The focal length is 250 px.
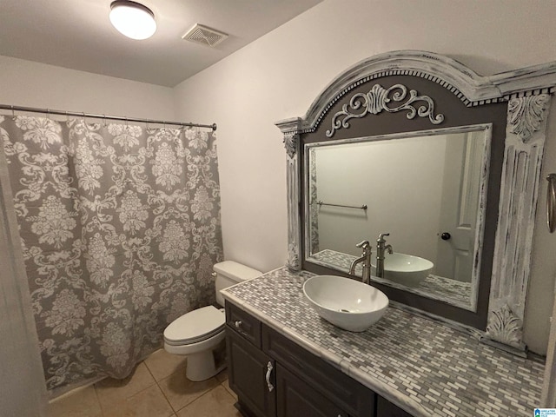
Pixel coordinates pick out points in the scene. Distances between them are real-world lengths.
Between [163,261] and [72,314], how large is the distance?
0.67 m

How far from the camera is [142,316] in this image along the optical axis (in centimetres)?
205

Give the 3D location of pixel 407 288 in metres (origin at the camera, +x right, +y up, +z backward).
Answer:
(0.64, -0.40, -1.23)

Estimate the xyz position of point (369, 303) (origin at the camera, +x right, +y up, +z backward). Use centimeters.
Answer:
(46, -47, -123)

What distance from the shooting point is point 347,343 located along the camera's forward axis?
1.00m

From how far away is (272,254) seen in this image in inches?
75.7

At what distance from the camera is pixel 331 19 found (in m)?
1.35

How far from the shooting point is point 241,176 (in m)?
2.10

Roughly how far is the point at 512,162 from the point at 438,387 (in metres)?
0.82

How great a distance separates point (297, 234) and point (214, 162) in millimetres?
1168

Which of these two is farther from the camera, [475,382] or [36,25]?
[36,25]

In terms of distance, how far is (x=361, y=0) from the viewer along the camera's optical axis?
123 cm

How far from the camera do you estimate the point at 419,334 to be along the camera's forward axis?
1.04m

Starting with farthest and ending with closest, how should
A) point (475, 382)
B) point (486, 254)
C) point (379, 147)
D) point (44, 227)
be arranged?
point (44, 227), point (379, 147), point (486, 254), point (475, 382)

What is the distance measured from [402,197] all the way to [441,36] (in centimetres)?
70

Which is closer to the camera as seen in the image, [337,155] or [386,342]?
[386,342]

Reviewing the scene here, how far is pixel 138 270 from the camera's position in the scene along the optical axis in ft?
6.56

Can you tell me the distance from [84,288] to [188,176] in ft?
3.74

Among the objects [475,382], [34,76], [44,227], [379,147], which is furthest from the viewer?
[34,76]

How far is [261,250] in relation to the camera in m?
2.02

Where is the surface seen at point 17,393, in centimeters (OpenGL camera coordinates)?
(-72, -52, -69)

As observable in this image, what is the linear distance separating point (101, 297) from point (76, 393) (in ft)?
2.35

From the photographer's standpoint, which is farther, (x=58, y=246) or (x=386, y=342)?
(x=58, y=246)
